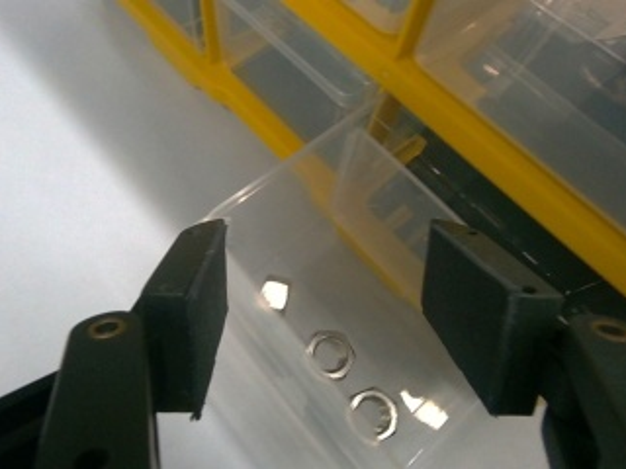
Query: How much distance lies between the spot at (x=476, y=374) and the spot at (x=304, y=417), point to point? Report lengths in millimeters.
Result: I get 145 mm.
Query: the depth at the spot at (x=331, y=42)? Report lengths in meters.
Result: I'd estimate 0.159 m.
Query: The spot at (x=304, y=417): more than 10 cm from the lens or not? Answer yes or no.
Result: yes
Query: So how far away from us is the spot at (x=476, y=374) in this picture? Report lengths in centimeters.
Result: Close to 8.4 cm.
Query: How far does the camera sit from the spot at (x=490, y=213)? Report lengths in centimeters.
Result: About 22.6 cm from the camera.
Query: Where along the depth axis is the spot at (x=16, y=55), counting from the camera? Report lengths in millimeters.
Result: Maybe 280 mm.
